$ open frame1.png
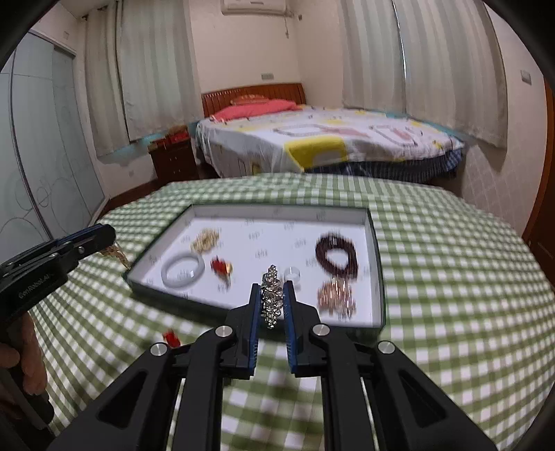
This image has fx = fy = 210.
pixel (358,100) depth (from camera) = 1.592 metres.
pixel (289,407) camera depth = 0.137 metres.
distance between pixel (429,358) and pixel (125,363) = 0.328 metres.
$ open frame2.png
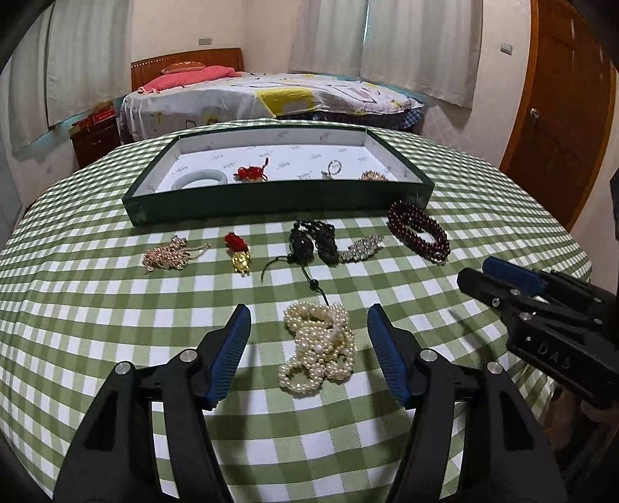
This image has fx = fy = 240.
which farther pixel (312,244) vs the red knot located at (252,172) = The red knot located at (252,172).
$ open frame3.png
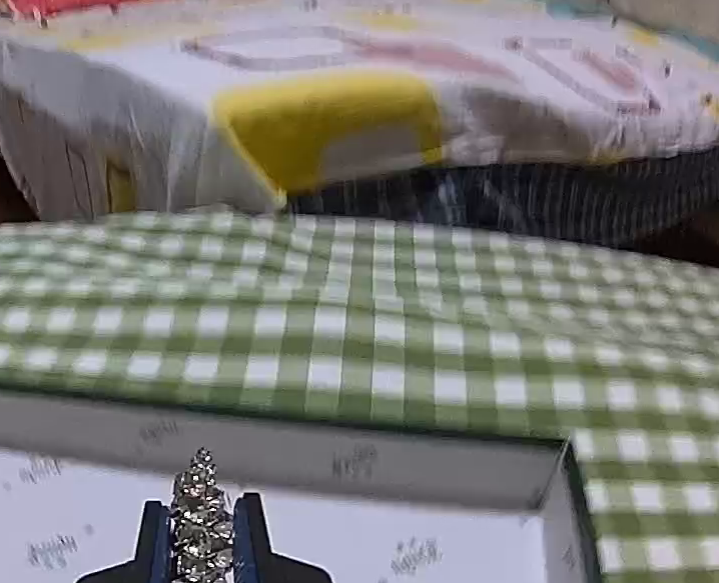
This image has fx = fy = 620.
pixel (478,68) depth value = 0.658 metres.
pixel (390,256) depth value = 0.417 metres.
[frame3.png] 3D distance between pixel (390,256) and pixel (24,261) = 0.243 metres.
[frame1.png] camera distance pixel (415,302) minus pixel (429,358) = 0.057 metres.
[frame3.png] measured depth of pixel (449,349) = 0.287 metres.
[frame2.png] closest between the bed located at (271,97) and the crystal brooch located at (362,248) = The crystal brooch.
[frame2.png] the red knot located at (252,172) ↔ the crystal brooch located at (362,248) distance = 0.153 metres.
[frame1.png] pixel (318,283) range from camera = 0.245 metres.
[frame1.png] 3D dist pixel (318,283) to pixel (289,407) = 0.146 metres.
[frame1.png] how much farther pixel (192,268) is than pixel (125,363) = 0.121 metres.
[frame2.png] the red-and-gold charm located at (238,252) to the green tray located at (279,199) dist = 0.064 metres.
